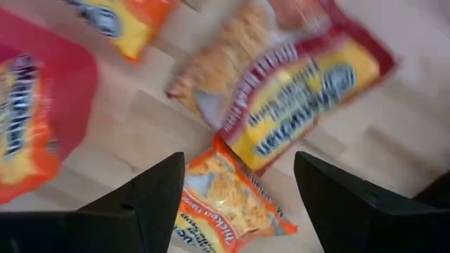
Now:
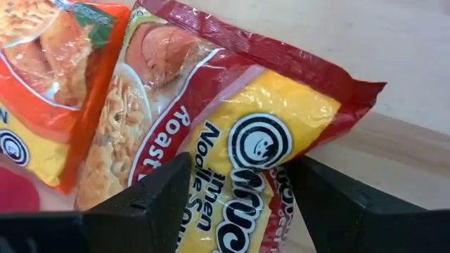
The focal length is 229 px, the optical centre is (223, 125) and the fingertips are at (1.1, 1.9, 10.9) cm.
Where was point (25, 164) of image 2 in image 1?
[115, 37]
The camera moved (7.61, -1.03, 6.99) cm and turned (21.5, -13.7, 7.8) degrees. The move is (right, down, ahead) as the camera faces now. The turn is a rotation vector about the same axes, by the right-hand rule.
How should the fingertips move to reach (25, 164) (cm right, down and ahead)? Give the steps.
Match in image 1: (115, 37)
Lens distortion: small
Without the rotation = (115, 37) rotated by (-21.5, 13.7, -7.8) degrees = (177, 140)
Disparity in x = 177 − 25 = 152 px
Pixels from centre = 177 − 223 = -46 px
Depth = (focal length × move right − pixels from centre × move ahead) / disparity = (229 × 7.61 − (-46) × 6.99) / 152 = (1742.69 − (-321.54)) / 152 = 2064.23 / 152 = 13.6 cm
Right of the camera ≈ -11.9 cm
Down from the camera ≈ 2.4 cm
From the fingertips = (right, down, depth) − fingertips = (-11.9, 2.4, 13.6) − (1.1, 1.9, 10.9) = (-13.0, 0.5, 2.7) cm
Between the fingers? no
